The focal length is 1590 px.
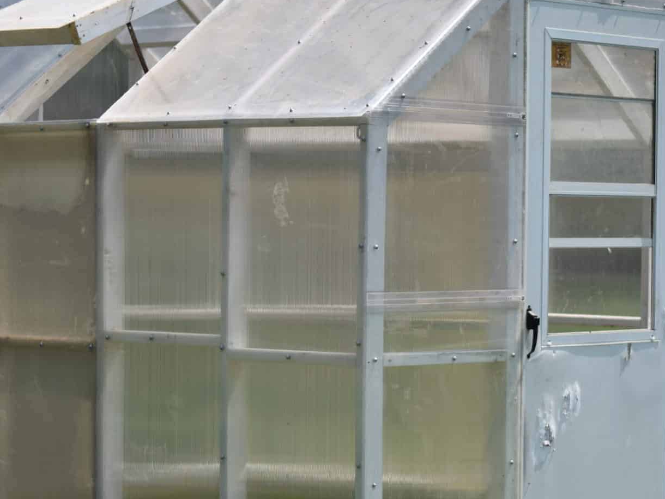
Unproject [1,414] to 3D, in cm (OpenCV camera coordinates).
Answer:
(-155, 77, 747)

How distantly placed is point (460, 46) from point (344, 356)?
1.37 meters

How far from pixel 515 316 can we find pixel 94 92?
3086 millimetres

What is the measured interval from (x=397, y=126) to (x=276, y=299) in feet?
2.79

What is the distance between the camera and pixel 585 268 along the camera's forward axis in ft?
23.8

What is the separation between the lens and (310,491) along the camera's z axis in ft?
20.8

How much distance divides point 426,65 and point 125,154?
144 centimetres

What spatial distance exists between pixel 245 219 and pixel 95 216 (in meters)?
0.88

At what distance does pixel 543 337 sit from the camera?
6.81 metres

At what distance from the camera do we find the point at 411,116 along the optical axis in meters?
6.28

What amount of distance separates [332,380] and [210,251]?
0.79m

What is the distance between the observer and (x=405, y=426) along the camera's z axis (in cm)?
631

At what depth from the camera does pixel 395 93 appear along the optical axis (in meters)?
6.18

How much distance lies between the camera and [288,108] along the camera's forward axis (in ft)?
20.9

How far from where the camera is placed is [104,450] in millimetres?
6984

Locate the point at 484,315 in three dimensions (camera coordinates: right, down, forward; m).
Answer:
(0.62, 0.27, 6.58)

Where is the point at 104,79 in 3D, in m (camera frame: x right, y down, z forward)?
(-1.25, -0.93, 8.71)

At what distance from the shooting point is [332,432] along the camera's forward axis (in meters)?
6.29
